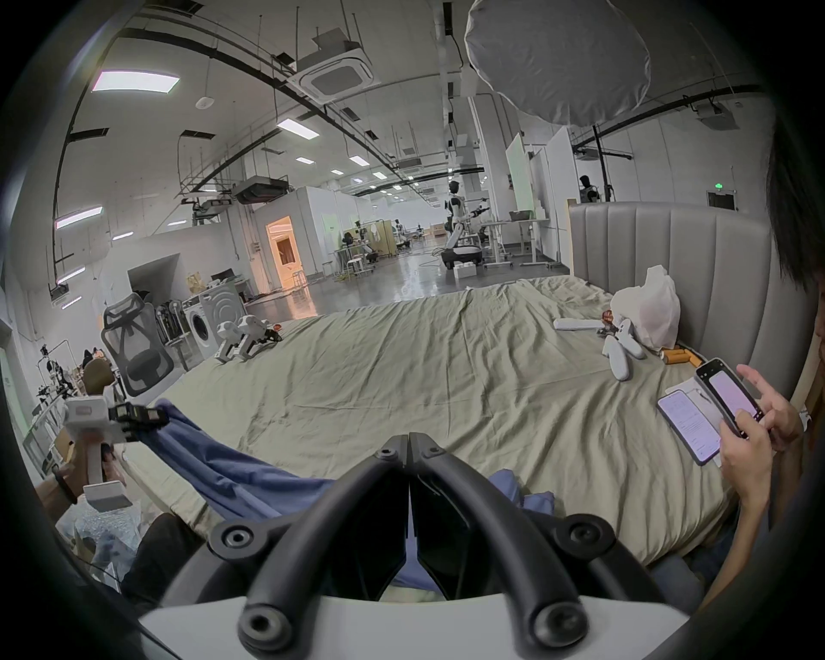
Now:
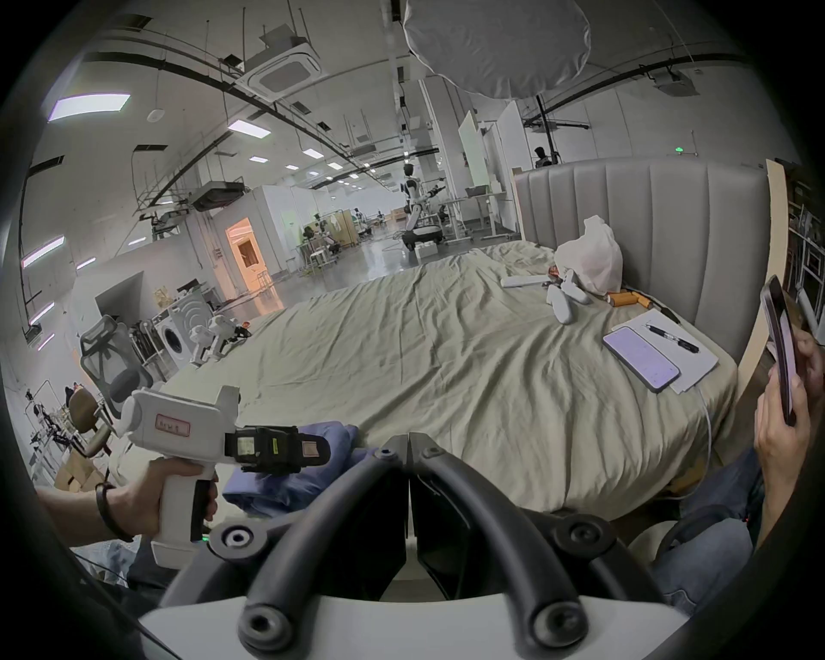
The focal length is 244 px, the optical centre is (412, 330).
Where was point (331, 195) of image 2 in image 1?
[372, 204]
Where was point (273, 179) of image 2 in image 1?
[317, 181]
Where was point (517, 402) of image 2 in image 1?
[573, 469]
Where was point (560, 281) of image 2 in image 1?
[614, 330]
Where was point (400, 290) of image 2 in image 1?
[445, 317]
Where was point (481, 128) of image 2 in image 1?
[528, 152]
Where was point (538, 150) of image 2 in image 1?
[583, 178]
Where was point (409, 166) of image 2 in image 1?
[454, 184]
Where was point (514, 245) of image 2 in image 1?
[563, 281]
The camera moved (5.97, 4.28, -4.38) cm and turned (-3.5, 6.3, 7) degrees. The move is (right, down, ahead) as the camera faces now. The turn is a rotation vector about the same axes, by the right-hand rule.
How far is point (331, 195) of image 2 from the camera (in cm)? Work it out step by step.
Same point in image 1: (372, 204)
Lens distortion: too large to triangulate
Depth by eye ≈ 668.0 cm
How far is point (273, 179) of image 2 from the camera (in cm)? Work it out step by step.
Same point in image 1: (317, 181)
Lens distortion: too large to triangulate
Depth by eye ≈ 604.3 cm
